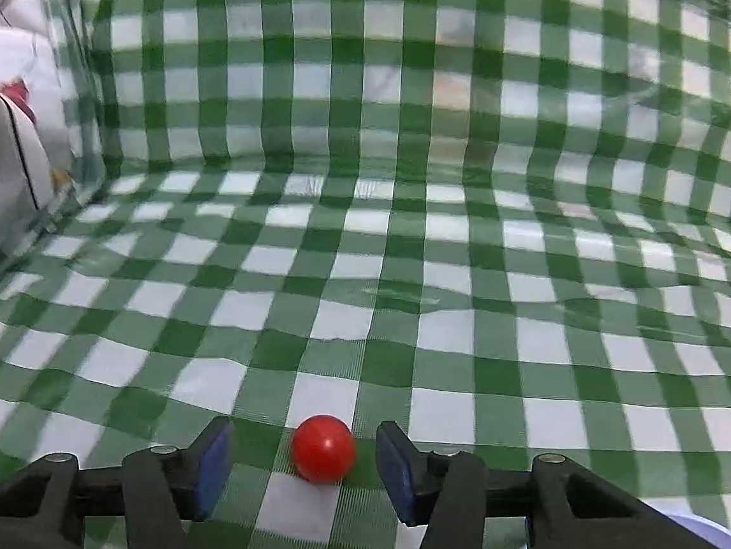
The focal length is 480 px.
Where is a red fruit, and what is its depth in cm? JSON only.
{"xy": [322, 449], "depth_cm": 20.1}
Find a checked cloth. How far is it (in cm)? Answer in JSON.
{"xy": [438, 82], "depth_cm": 36.7}
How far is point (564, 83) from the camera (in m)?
0.339
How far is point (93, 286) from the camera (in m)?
0.314
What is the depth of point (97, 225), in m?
0.387
